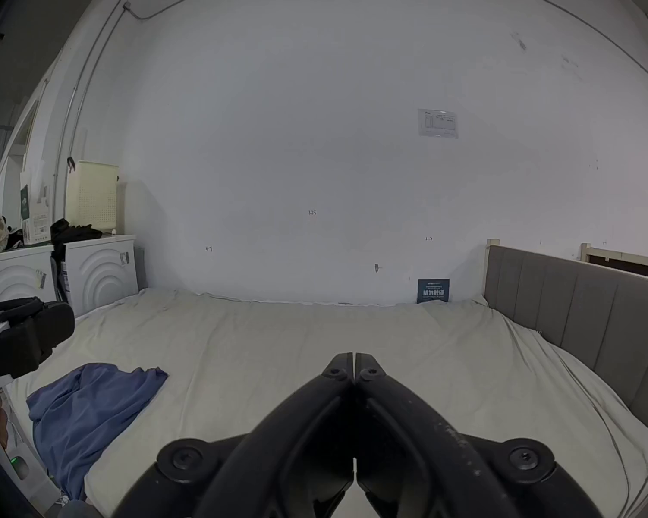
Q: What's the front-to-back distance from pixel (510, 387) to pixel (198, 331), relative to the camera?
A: My estimate is 40.6 cm.
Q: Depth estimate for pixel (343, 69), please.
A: I'd say 110.3 cm.
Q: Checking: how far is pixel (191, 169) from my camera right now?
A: Pixel (191, 169) sits about 133.2 cm away.
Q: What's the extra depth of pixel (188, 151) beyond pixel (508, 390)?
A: Just about 91.0 cm.
